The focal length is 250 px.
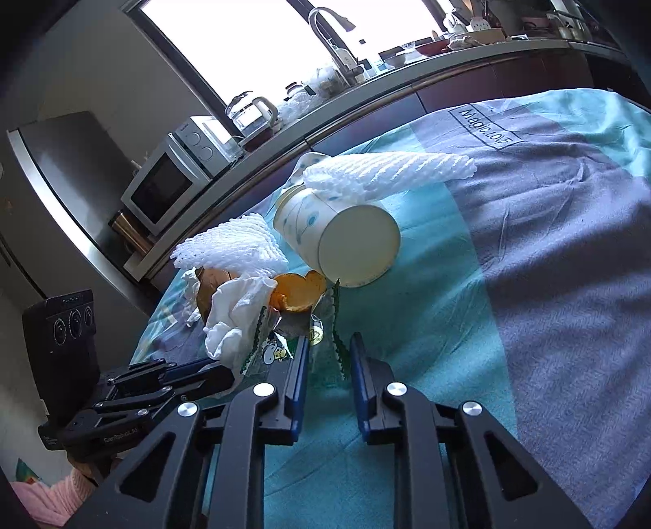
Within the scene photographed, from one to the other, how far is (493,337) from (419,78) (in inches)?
28.24

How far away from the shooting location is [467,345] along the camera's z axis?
0.316 feet

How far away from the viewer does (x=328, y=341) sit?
133 mm

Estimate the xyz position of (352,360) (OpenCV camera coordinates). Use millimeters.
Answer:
(11, 34, 102)

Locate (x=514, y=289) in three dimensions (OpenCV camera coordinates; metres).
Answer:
(0.089, 0.004, 0.094)

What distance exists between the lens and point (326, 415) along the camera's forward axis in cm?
11.1

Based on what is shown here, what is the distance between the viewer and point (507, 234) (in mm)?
114

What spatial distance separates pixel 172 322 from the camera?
325 mm

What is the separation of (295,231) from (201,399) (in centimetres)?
15.2

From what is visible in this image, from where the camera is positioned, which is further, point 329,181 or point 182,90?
point 182,90

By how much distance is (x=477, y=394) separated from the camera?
7.9cm

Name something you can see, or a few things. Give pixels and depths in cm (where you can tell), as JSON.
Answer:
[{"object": "microwave", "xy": [171, 183], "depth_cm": 72.8}, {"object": "clear plastic wrapper", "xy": [326, 358]}, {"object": "fridge", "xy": [61, 171]}]

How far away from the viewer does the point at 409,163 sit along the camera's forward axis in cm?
12.3

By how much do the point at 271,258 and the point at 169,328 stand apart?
0.24m

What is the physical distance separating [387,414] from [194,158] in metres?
0.92

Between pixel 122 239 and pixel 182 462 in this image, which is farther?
pixel 122 239

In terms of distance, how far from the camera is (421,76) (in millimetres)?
472

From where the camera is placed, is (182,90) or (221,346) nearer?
(221,346)
